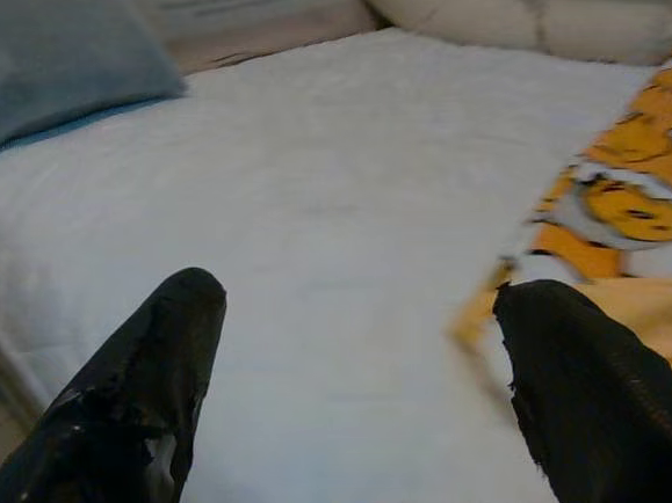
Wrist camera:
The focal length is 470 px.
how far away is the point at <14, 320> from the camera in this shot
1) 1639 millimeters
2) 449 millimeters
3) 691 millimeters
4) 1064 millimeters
2

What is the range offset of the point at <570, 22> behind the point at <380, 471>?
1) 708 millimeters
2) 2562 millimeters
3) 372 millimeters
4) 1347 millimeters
1

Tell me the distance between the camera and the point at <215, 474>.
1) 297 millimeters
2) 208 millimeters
1

